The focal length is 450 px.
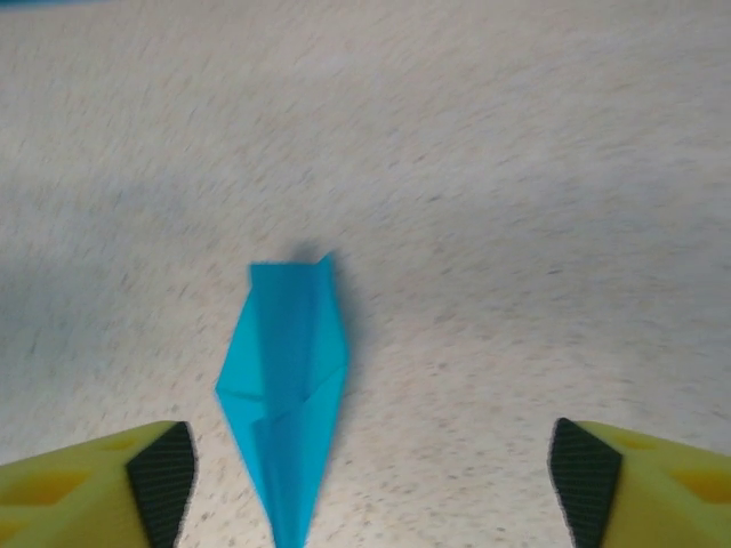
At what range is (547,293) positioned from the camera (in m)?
0.306

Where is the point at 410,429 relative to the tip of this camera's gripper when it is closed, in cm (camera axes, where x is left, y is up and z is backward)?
(-2.6, -6.2, -19.2)

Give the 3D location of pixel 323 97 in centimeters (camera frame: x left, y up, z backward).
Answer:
(3.9, 16.3, -40.1)

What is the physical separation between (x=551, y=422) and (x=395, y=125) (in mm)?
258

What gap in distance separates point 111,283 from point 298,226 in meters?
0.160

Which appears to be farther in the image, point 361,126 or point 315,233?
point 361,126

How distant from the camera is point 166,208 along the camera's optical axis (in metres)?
0.380

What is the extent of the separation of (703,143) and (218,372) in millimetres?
395

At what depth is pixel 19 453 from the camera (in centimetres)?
31.7

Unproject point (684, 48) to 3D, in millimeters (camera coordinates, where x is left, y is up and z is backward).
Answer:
(-262, 190, -365)

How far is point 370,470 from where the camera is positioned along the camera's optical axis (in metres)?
0.280

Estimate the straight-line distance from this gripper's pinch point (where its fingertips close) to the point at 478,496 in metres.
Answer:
0.208

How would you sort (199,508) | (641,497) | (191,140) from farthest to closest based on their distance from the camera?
(191,140), (199,508), (641,497)

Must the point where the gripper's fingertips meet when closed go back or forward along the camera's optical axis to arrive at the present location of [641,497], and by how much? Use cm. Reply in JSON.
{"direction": "back", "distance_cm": 2.9}

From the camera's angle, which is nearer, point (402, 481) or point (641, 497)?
point (641, 497)

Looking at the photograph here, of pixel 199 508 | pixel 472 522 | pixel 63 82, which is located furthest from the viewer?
pixel 63 82

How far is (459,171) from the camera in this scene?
0.352m

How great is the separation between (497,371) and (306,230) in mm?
176

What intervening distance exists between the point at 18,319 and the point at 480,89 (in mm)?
427

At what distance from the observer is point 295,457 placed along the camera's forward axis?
0.932ft

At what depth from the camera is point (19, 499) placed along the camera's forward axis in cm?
6.7

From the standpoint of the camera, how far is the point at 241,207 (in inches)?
14.52

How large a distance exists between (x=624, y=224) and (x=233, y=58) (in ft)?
1.249

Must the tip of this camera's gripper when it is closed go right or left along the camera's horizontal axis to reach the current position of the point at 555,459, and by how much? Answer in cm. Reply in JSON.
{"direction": "right", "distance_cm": 3.8}

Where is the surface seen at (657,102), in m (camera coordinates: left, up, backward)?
(-0.229, 0.140, -0.350)

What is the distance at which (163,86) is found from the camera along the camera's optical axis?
1.430 feet

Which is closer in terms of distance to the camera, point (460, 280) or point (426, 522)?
point (426, 522)
